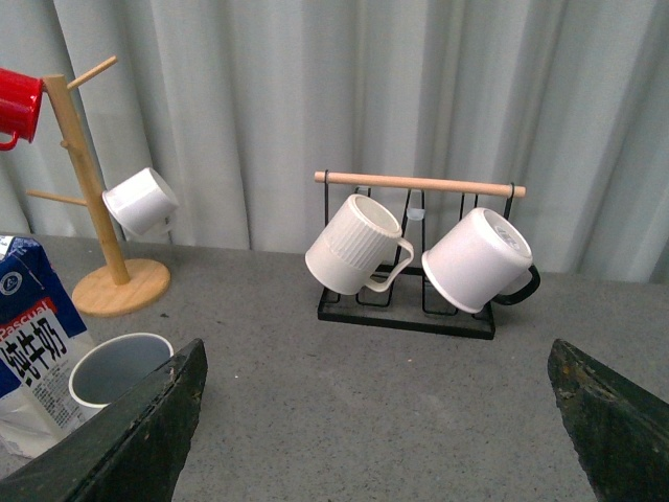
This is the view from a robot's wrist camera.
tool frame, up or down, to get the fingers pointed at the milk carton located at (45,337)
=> Down.
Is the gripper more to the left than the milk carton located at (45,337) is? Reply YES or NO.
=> NO.
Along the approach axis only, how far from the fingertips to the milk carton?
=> Around 0.173 meters.
